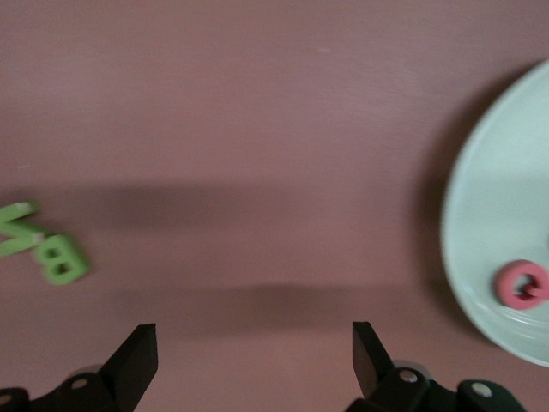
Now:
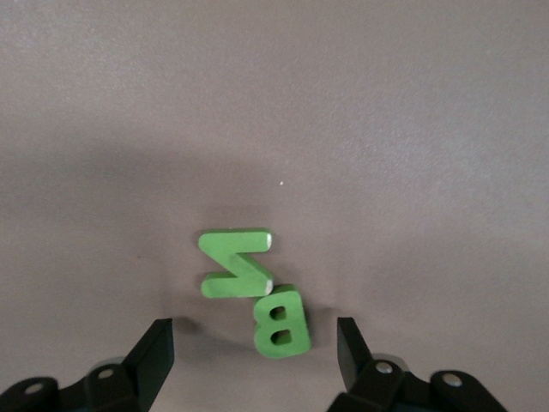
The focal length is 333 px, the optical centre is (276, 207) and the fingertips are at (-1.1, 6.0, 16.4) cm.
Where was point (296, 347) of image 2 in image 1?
[76, 272]
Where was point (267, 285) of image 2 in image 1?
[33, 237]
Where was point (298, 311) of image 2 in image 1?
[67, 248]
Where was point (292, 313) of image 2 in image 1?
[64, 250]
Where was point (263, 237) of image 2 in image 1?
[16, 206]
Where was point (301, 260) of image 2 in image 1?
[59, 214]
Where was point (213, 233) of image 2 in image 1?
out of view
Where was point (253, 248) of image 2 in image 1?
[14, 215]
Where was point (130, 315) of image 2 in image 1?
out of view
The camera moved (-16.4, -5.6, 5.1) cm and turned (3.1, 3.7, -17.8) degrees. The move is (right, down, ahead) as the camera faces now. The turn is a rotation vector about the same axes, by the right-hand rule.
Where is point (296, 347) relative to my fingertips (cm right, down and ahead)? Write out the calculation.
Same point in image 1: (76, 272)
Lens distortion: small
With the camera's turn undone = (76, 272) rotated by (-3.1, -3.7, 17.8) degrees = (30, 223)
Disparity in x = 30 - 296 = -266 px
Pixels from centre = 30 - 276 = -246 px
Depth = (focal length * move right - pixels from centre * move ahead) / disparity = (333 * (-16.4) - (-246) * 5.1) / (-266) = (-5461.2 - (-1254.6)) / (-266) = -4206.6 / (-266) = 15.8 cm
Right of the camera = (x - centre x) * depth / focal length = (296 - 276) * 15.8 / 333 = 0.9 cm
Down from the camera = (y - centre y) * depth / focal length = (347 - 207) * 15.8 / 333 = 6.6 cm
From the fingertips = (right, down, depth) - fingertips = (0.9, 6.6, 15.8) - (-1.1, 6.0, 16.4) = (2.0, 0.6, -0.6) cm
Would closing now pinch that exact spot? maybe
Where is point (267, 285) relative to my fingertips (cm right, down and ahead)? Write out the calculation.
Same point in image 1: (33, 237)
Lens distortion: small
With the camera's turn undone = (33, 237) rotated by (-3.1, -3.7, 17.8) degrees = (-2, 174)
Disparity in x = -2 - 267 = -269 px
Pixels from centre = -2 - 276 = -278 px
Depth = (focal length * move right - pixels from centre * move ahead) / disparity = (333 * (-16.4) - (-278) * 5.1) / (-269) = (-5461.2 - (-1417.8)) / (-269) = -4043.4 / (-269) = 15.0 cm
Right of the camera = (x - centre x) * depth / focal length = (267 - 276) * 15.0 / 333 = -0.4 cm
Down from the camera = (y - centre y) * depth / focal length = (285 - 207) * 15.0 / 333 = 3.5 cm
From the fingertips = (right, down, depth) - fingertips = (-0.4, 3.5, 15.0) - (-1.1, 6.0, 16.4) = (0.7, -2.5, -1.4) cm
Would closing now pinch that exact spot? no
